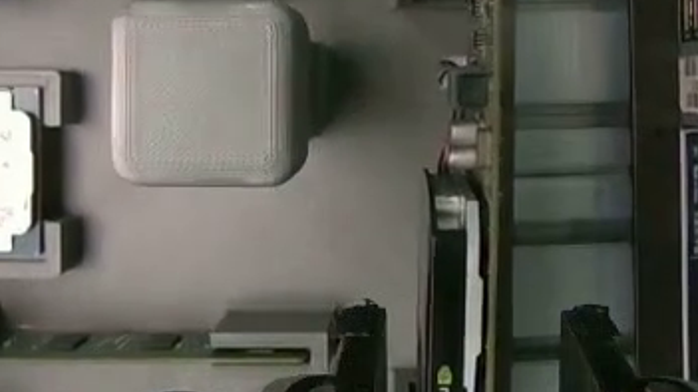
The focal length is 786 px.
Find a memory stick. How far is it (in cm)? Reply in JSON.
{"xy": [98, 347], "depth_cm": 24.3}
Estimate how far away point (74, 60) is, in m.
0.26
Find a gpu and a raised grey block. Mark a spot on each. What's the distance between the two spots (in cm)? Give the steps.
Gpu: pixel (464, 204), depth: about 18.6 cm
Raised grey block: pixel (210, 92), depth: about 11.9 cm
Offset in the image plane: about 4.9 cm
Depth offset = 18.6 - 11.9 = 6.7 cm
Total distance = sqrt(offset in the image plane^2 + depth offset^2) = sqrt(4.9^2 + 6.7^2) = 8.3 cm
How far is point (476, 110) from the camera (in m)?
0.20
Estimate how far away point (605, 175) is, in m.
0.27
